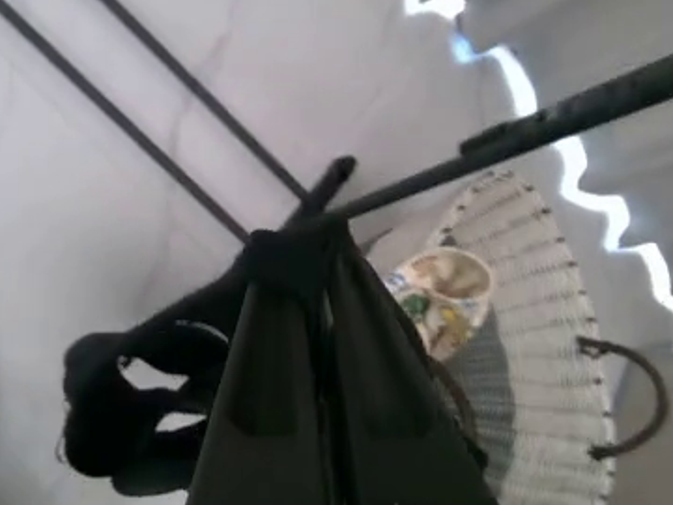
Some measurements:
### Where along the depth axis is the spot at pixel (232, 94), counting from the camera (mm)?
1070 millimeters

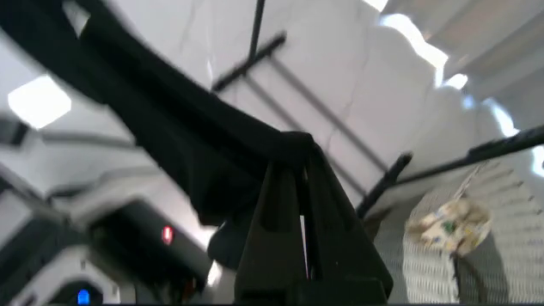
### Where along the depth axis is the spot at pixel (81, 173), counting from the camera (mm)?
895 millimeters

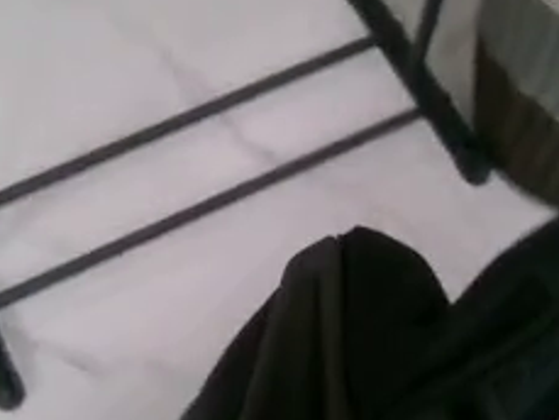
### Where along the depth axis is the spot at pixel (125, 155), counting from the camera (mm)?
1140 millimeters

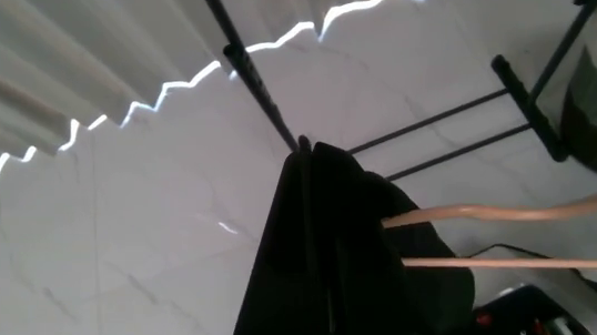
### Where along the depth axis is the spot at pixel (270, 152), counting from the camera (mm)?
1328 millimeters

